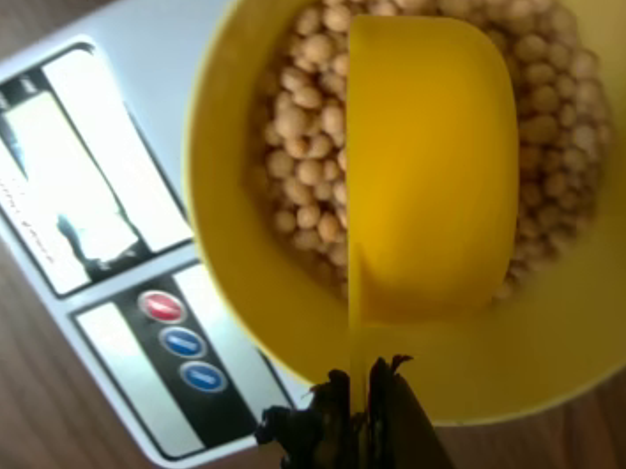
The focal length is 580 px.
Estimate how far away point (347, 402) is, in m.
0.089
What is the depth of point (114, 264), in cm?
18.8
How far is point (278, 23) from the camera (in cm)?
13.1
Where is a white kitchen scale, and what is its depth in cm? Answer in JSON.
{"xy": [61, 126], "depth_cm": 17.4}
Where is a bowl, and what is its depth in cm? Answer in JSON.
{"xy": [504, 361], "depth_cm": 14.9}
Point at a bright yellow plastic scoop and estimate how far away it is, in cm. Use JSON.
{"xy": [430, 99], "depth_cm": 9.5}
